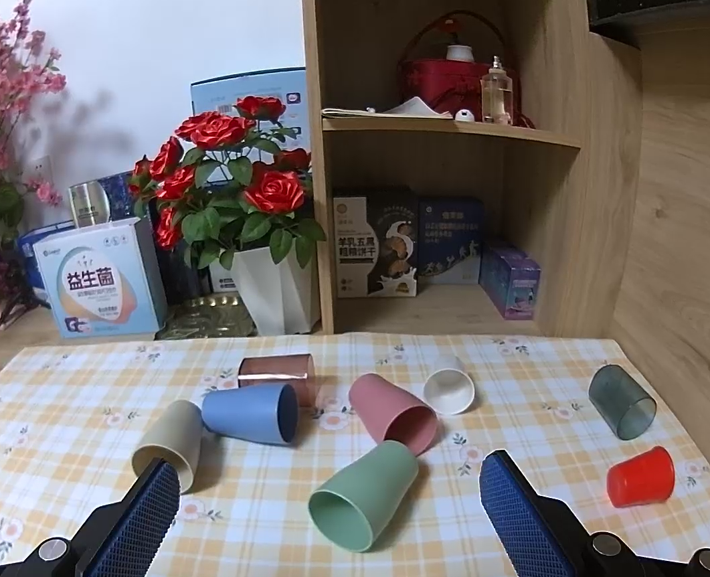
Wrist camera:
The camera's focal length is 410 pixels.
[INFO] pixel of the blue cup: (253, 414)
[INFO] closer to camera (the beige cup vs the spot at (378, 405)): the beige cup
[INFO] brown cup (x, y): (276, 370)
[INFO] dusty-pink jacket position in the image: no dusty-pink jacket visible
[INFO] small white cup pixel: (448, 385)
